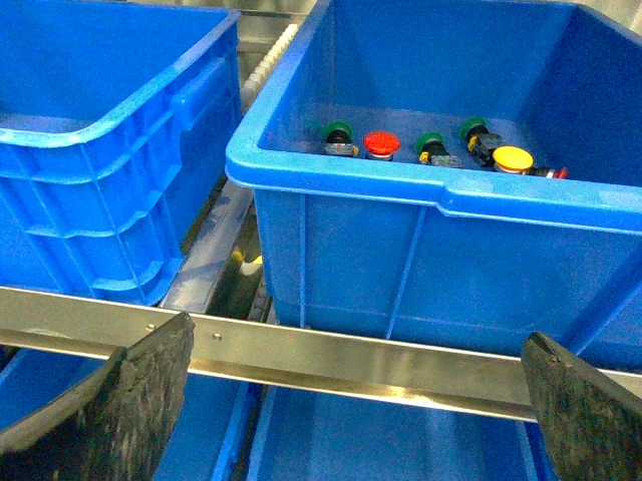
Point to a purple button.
not in this picture
Give the pixel coordinates of a red button.
(x=381, y=142)
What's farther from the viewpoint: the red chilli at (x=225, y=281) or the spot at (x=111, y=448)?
red chilli not visible
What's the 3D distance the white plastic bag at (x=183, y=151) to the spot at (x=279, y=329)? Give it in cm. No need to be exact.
not in this picture
Between the yellow button and the spot at (x=602, y=259), which is further from where the shot was taken?
yellow button
